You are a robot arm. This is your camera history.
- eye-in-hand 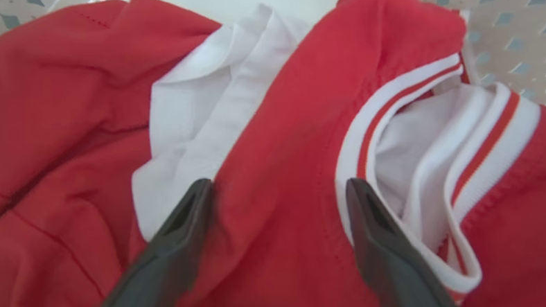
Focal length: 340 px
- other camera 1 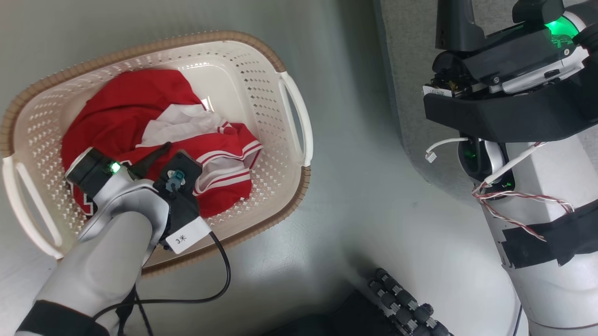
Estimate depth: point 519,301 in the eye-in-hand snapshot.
Approximately 94 mm.

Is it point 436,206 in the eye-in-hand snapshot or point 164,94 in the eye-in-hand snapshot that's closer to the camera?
Point 436,206 in the eye-in-hand snapshot.

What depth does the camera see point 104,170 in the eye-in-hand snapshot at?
Approximately 135 mm.

